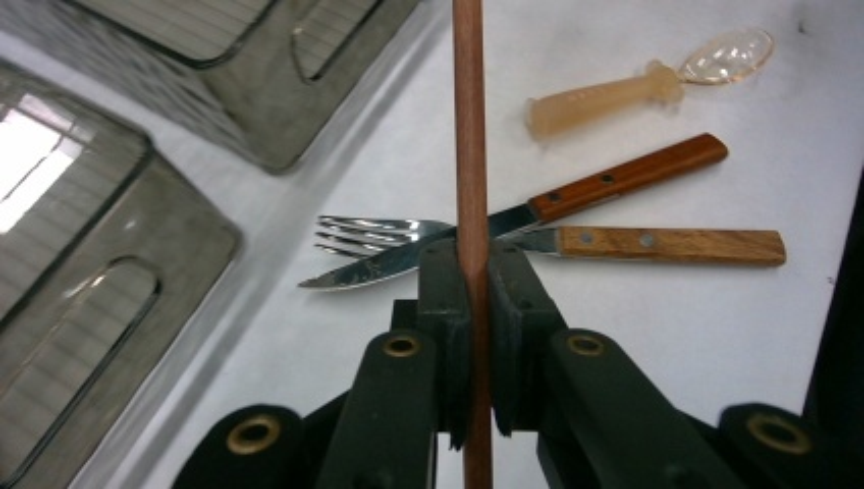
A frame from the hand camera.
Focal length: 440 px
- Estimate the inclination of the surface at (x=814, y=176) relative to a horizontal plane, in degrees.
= 0
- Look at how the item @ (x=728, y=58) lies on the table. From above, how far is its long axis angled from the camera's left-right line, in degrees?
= 25
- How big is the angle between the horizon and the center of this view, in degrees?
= 69
